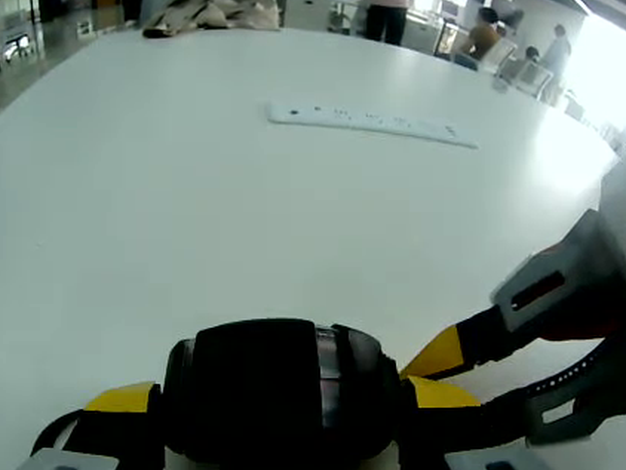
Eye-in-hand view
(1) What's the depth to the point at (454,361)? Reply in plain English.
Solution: Looking through the camera, the point at (454,361) is about 5.0 inches away.
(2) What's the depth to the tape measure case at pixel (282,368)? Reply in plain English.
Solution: Looking through the camera, the tape measure case at pixel (282,368) is about 2.9 inches away.
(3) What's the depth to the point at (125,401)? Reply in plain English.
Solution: Looking through the camera, the point at (125,401) is about 3.2 inches away.
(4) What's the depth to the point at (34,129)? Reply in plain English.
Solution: Looking through the camera, the point at (34,129) is about 10.4 inches away.
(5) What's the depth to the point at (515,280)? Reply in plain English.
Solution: Looking through the camera, the point at (515,280) is about 4.7 inches away.
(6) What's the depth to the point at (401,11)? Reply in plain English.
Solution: Looking through the camera, the point at (401,11) is about 83.8 inches away.
